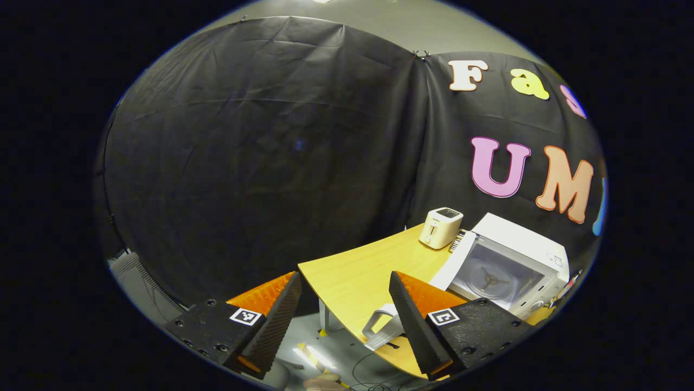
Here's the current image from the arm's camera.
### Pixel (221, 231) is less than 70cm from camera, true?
Yes

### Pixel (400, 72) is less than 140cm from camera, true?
Yes

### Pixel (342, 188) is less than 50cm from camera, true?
No

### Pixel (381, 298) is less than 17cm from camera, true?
No

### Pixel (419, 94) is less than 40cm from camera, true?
No

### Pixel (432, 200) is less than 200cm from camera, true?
Yes

